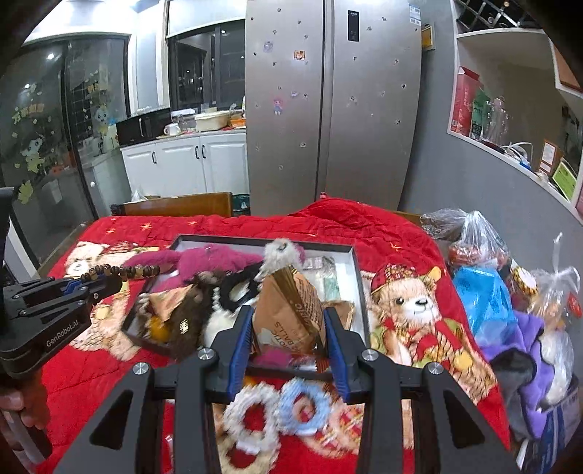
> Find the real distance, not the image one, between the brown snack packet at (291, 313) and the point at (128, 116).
101.0 inches
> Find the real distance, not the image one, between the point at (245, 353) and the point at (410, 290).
11.8 inches
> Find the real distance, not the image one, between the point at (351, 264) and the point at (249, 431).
11.0 inches
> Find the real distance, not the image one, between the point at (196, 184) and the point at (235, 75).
41.7 inches
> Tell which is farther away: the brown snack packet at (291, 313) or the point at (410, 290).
the point at (410, 290)
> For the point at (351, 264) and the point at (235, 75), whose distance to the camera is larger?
the point at (235, 75)
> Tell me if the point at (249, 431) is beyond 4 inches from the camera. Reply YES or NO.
YES
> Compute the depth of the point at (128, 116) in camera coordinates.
60.1 inches
